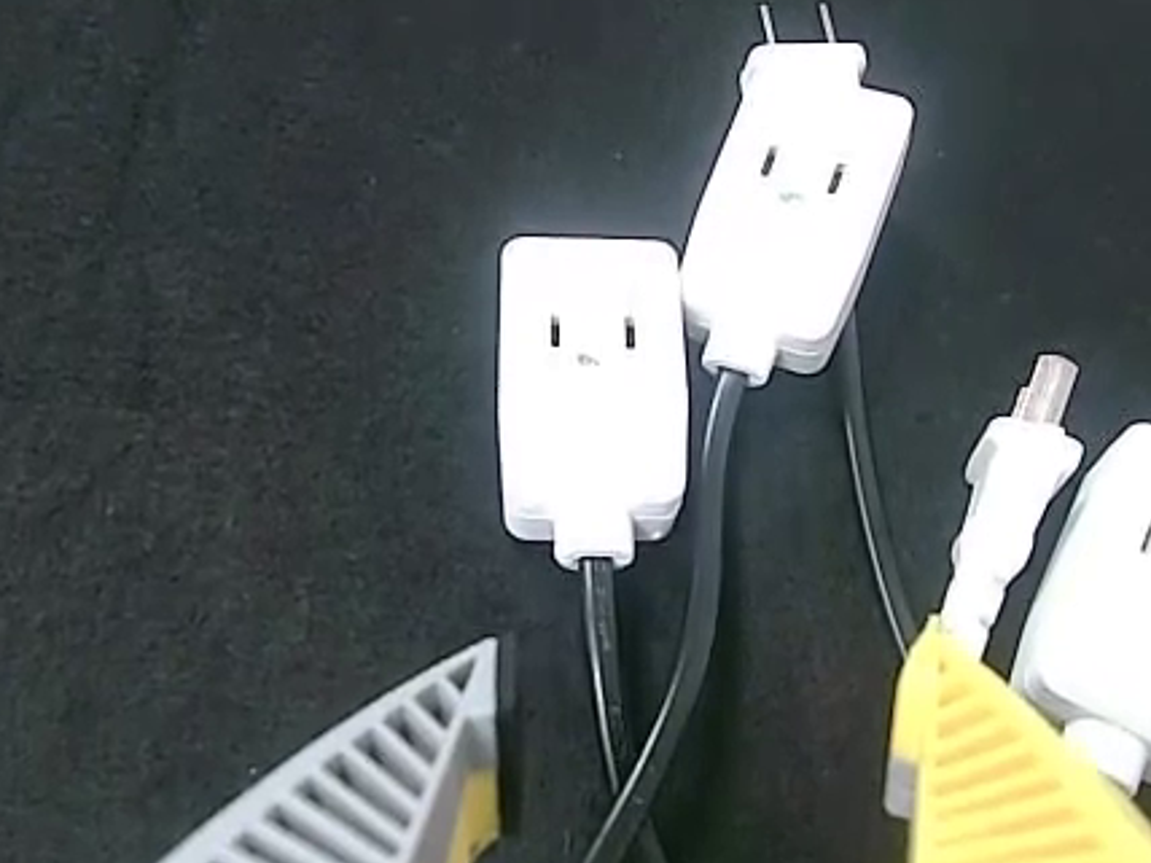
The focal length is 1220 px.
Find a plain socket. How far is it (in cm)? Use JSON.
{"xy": [595, 388], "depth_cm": 19.0}
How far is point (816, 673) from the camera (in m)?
0.191
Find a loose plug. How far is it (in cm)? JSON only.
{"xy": [1015, 474], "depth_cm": 19.0}
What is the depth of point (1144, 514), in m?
0.186
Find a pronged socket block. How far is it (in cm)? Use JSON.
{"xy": [800, 202], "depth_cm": 20.6}
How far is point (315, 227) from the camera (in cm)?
22.5
